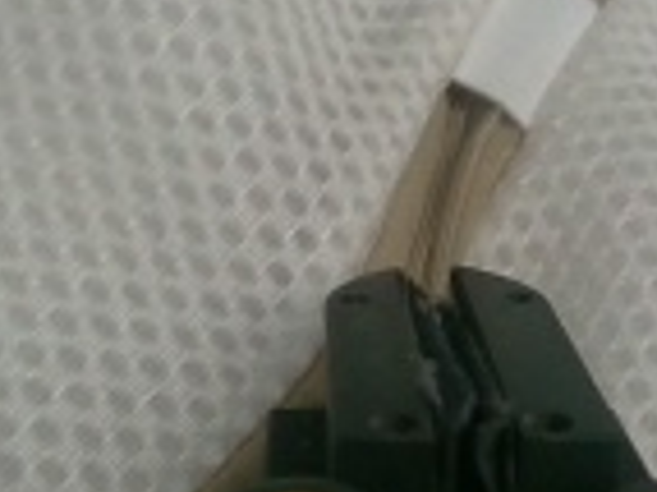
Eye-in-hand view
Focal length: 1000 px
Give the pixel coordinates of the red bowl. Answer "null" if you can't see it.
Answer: null
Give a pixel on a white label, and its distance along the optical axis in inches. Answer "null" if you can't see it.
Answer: (526, 34), 4.8 inches
